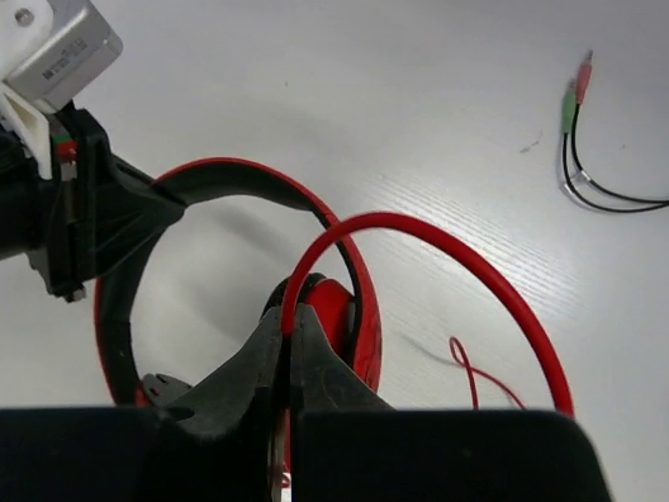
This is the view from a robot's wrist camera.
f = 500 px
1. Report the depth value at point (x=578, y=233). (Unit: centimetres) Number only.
43.1
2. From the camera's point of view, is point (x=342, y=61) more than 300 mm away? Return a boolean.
true
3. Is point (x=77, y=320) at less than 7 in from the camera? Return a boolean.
false
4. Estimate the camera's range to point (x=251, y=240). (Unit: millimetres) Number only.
426
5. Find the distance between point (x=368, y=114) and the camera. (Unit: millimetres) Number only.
433
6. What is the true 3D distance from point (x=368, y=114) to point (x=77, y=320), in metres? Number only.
0.306
